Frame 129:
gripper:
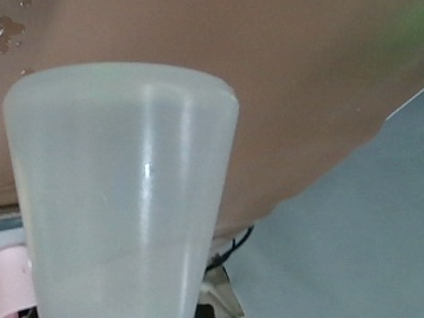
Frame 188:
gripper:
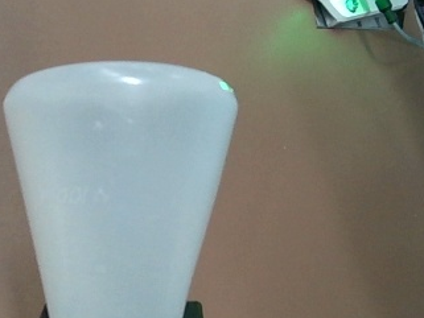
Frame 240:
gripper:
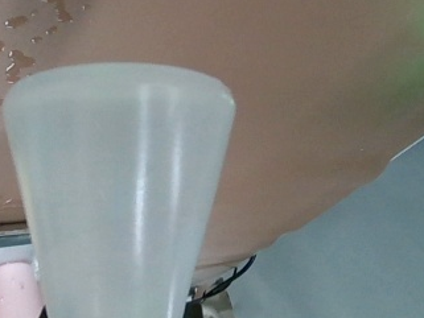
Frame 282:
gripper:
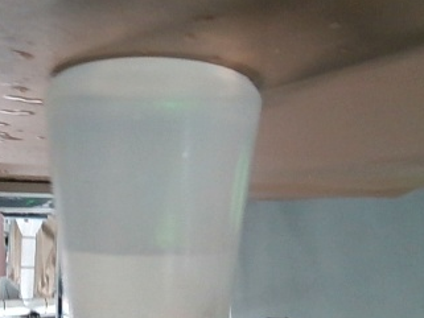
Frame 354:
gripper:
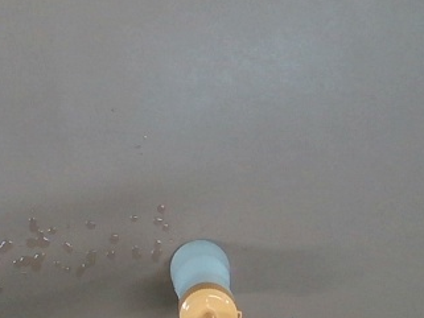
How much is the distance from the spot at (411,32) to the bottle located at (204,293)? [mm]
398 mm

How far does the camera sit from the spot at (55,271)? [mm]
614 mm

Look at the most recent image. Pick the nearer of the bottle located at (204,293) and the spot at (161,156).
the bottle located at (204,293)

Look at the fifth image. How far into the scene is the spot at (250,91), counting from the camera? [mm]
618 mm

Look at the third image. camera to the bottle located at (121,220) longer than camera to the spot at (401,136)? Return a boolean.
false

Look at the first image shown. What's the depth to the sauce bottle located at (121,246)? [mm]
118 mm

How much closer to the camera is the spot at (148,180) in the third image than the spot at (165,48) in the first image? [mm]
345 mm

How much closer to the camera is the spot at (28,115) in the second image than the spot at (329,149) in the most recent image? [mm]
513 mm

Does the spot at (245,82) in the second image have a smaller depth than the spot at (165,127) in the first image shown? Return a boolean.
false

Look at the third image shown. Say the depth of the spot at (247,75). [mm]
517 mm

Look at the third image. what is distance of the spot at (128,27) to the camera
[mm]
396 mm

